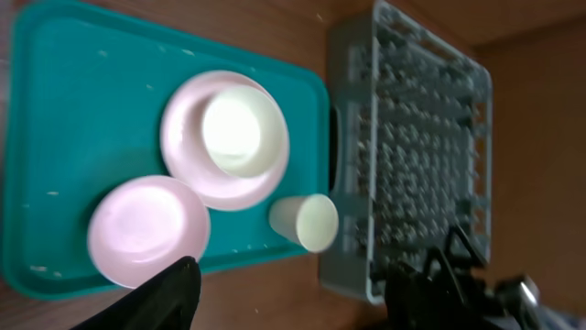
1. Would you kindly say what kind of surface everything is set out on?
A brown, wood-like surface
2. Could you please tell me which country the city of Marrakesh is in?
Marrakesh is in Morocco.
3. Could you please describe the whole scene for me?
Seen from above, a teal tray holds pale pink and white dishes, including a white cup lying tilted near its edge. Beside the tray is a grey rack with an open grid pattern, and dark gripper parts show along the bottom of the view.
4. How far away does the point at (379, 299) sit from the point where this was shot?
48.0 cm
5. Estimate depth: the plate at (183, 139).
37.3 cm
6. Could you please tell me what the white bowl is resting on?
A pale pink plate
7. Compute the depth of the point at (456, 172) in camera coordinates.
74.3 cm
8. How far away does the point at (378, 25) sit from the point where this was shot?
50.9 cm
